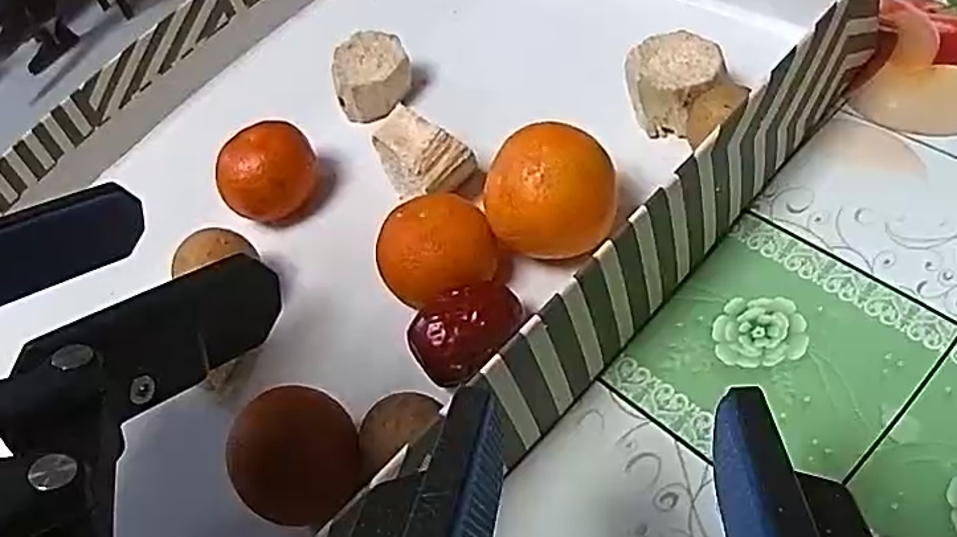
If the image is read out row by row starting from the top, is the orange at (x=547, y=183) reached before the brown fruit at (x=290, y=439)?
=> yes
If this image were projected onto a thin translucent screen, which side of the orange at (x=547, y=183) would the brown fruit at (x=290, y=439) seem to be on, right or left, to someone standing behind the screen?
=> right
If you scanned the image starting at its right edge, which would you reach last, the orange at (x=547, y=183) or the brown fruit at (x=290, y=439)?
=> the brown fruit
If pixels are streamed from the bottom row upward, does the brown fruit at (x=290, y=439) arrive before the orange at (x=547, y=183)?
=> yes
